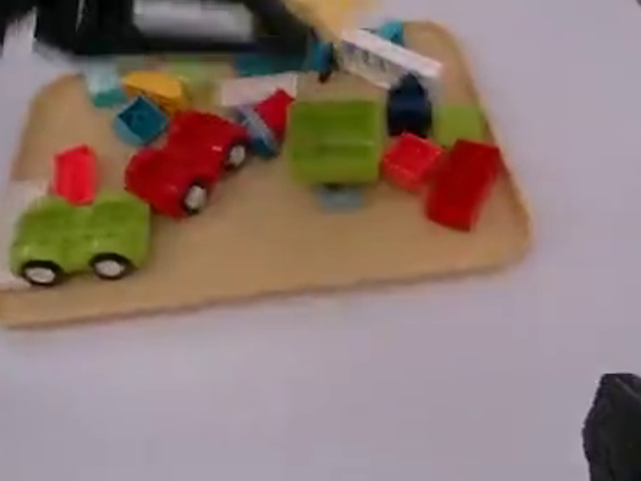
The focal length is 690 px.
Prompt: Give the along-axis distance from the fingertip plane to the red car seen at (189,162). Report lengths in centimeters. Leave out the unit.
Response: 38.8

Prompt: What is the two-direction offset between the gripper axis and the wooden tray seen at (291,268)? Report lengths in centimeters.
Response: right by 1.9, down by 19.3

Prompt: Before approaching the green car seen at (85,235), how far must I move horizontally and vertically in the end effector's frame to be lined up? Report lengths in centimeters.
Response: left by 12.4, down by 18.4

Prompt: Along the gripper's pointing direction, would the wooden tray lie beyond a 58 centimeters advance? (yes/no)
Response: No.

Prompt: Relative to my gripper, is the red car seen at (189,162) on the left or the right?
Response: left

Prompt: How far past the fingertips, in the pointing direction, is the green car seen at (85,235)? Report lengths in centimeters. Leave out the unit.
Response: 34.3

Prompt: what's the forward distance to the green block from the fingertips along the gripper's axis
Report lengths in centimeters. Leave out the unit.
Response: 37.7

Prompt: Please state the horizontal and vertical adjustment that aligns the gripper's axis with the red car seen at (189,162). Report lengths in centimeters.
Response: left by 5.4, down by 15.0

